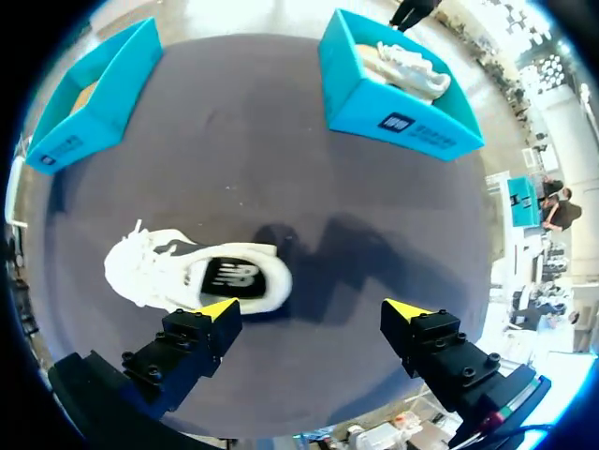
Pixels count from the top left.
How far are the shoe at (179, 270) and the box at (393, 116) from each other, in cm? No need to be exact.
around 38 centimeters
Is the dark insole at (229, 276) nearer to the point the photo was taken from than the shoe at (179, 270)?
no
Report the point-to-point distance between pixel (339, 382) and the dark insole at (229, 276). Measure in cm. No need to be exact.
around 30 centimeters
Nearer to camera: pixel (372, 200), or the box at (393, 116)?
the box at (393, 116)
So how far away from us is pixel (275, 219) in this picture, in cm? No need to be exact.
around 29 centimeters
Could you estimate how far pixel (298, 322) is from the camera, in cm? No need to be exact.
around 29 centimeters
